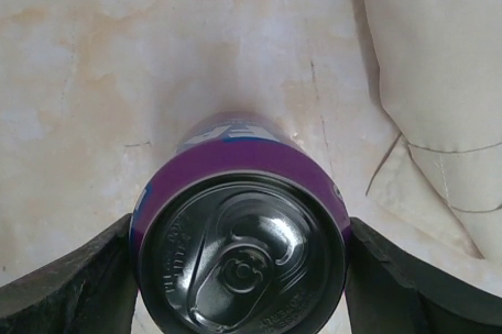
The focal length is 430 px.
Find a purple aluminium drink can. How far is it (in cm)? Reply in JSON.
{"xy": [241, 224], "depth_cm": 11.1}
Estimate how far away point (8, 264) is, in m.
0.22
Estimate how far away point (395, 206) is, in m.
0.23
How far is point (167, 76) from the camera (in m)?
0.21
